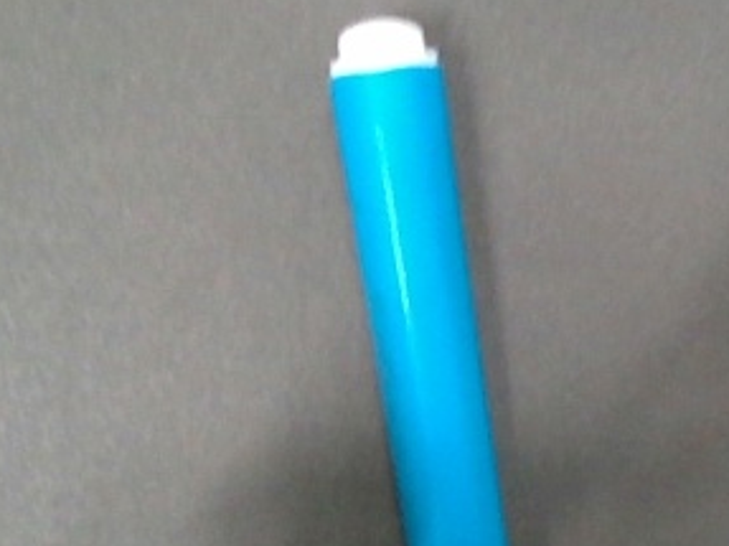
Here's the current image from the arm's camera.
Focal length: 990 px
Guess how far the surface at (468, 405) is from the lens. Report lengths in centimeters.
14.3 cm

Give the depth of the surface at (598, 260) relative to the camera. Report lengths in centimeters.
15.0 cm

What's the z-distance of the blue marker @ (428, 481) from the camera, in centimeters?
14.4 cm

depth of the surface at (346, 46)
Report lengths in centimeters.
14.0 cm

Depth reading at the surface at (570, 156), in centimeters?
14.8 cm

